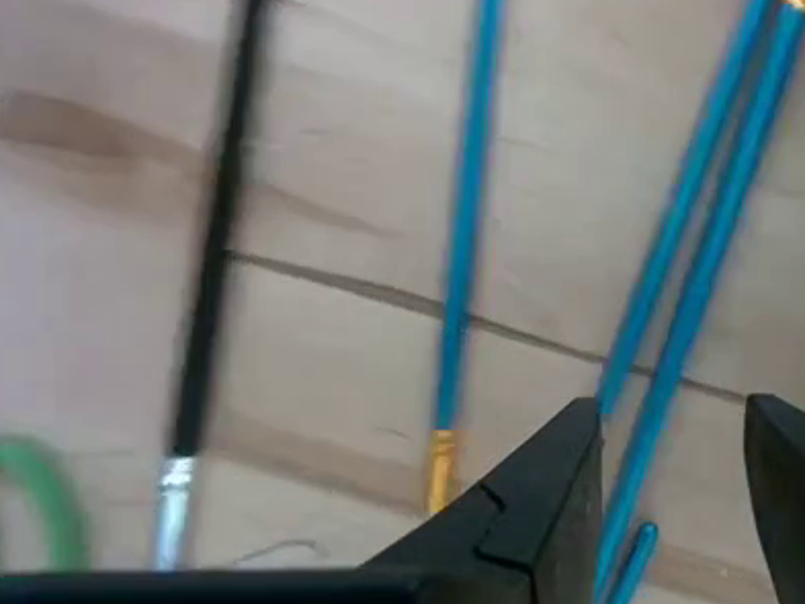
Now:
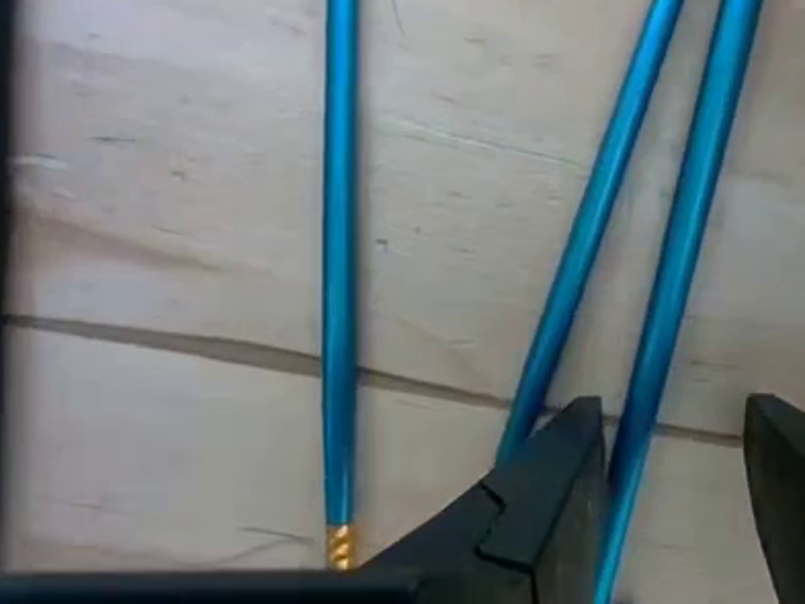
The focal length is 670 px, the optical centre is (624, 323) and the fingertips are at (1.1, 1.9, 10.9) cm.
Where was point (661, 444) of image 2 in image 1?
[687, 396]
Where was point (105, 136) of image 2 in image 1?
[310, 129]
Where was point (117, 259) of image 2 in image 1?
[310, 218]
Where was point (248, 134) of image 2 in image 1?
[410, 134]
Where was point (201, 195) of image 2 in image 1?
[373, 176]
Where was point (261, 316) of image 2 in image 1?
[404, 269]
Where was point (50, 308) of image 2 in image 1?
[260, 250]
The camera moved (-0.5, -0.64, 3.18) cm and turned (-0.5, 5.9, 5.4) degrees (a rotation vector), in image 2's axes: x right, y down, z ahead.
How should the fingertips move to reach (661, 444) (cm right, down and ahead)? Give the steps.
Match in image 1: (687, 396)
Lens distortion: small
With the camera's turn undone = (687, 396) rotated by (0.5, -5.9, -5.4) degrees = (624, 387)
Disparity in y = 387 - 444 = -57 px
Pixels from centre = 387 - 323 = 64 px
Depth = (focal length * move down - pixels from centre * move ahead) / disparity = (670 * (-0.64) - 64 * 3.18) / (-57) = (-428.8 - 203.52) / (-57) = -632.32 / (-57) = 11.1 cm
Right of the camera = (x - centre x) * depth / focal length = (661 - 624) * 11.1 / 670 = 0.6 cm
Down from the camera = (y - centre y) * depth / focal length = (444 - 323) * 11.1 / 670 = 2.0 cm
Offset = (right, down, depth) - fingertips = (0.6, 2.0, 11.1) - (1.1, 1.9, 10.9) = (-0.5, 0.1, 0.2) cm
Is that point where the fingertips would close? yes
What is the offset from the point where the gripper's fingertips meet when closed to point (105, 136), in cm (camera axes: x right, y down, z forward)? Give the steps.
Match in image 1: (310, 129)
Lens distortion: small
With the camera's turn undone = (310, 129) rotated by (0.5, -5.9, -5.4) degrees = (202, 147)
Disparity in x = 202 - 105 = 97 px
Pixels from centre = 202 - 624 = -422 px
Depth = (focal length * move right - pixels from centre * move ahead) / disparity = (670 * (-0.5) - (-422) * 3.18) / 97 = (-335 - (-1341.96)) / 97 = 1006.96 / 97 = 10.4 cm
Right of the camera = (x - centre x) * depth / focal length = (105 - 624) * 10.4 / 670 = -8.1 cm
Down from the camera = (y - centre y) * depth / focal length = (136 - 323) * 10.4 / 670 = -2.9 cm
Offset = (right, down, depth) - fingertips = (-8.1, -2.9, 10.4) - (1.1, 1.9, 10.9) = (-9.2, -4.8, -0.5) cm
Is that point where the fingertips would close? no
